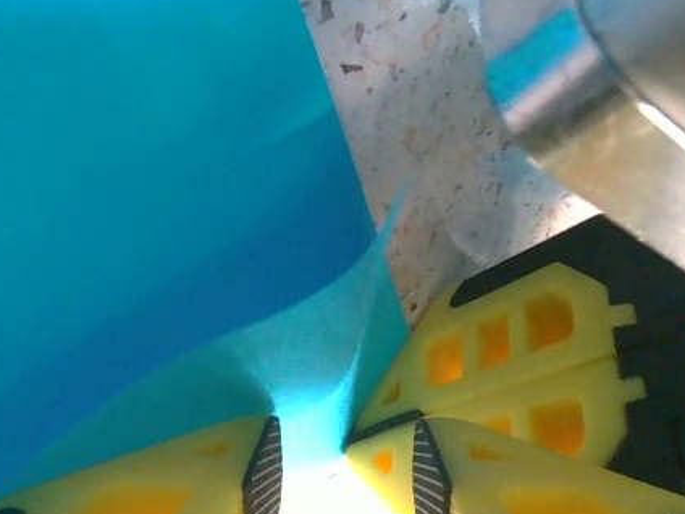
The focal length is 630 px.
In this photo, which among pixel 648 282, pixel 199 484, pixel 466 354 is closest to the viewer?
pixel 199 484

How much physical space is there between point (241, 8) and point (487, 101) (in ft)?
0.189

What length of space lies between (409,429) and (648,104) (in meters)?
0.092

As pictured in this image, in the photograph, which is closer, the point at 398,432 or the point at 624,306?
the point at 624,306

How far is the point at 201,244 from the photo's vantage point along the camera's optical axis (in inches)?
3.50

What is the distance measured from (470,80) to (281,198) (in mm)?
44

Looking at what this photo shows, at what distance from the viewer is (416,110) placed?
4.22 inches

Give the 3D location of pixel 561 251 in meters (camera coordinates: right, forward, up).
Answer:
(0.038, 0.111, 0.001)

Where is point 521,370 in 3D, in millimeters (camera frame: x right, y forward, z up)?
(30, 106, -19)

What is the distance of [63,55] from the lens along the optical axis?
6.6cm

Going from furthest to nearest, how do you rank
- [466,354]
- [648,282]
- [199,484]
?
[466,354], [648,282], [199,484]

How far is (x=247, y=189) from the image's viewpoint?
0.090 m

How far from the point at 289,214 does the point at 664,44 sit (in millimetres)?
67

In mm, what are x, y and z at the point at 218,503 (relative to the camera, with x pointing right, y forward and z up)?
(-13, 65, -25)

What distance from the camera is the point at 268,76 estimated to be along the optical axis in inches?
3.30

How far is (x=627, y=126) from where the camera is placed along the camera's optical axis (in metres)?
0.040

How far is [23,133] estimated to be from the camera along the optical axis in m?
0.067

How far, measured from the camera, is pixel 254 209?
0.303 feet

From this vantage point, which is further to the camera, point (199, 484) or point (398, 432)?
point (398, 432)

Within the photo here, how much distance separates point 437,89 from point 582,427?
59 mm

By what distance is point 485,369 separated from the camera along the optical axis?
11.2cm

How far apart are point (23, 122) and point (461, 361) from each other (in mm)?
86

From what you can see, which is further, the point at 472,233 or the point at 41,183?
the point at 472,233
